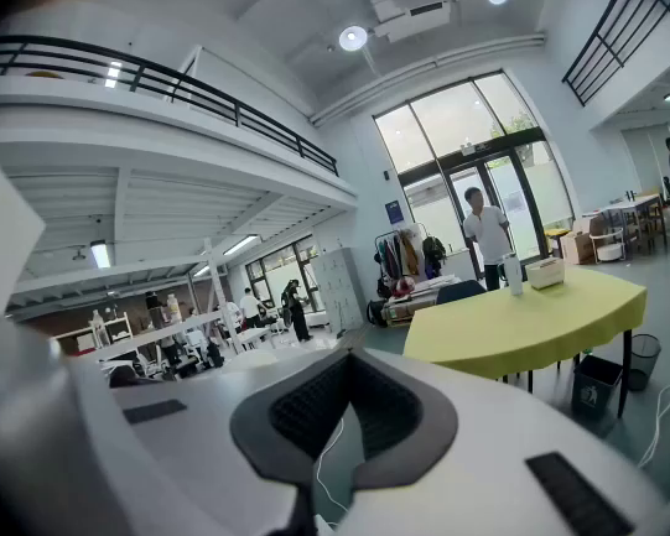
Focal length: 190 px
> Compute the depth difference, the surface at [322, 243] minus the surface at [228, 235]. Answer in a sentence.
It's 4.2 feet deeper.
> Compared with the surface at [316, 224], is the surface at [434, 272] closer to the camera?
yep
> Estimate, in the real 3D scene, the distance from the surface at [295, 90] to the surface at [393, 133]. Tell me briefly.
Best guess: 7.9 feet.
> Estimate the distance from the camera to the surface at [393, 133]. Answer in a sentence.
It's about 11.8 feet away.
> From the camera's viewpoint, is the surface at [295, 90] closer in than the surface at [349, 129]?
yep
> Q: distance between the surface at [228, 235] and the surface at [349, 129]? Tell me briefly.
~11.9 feet
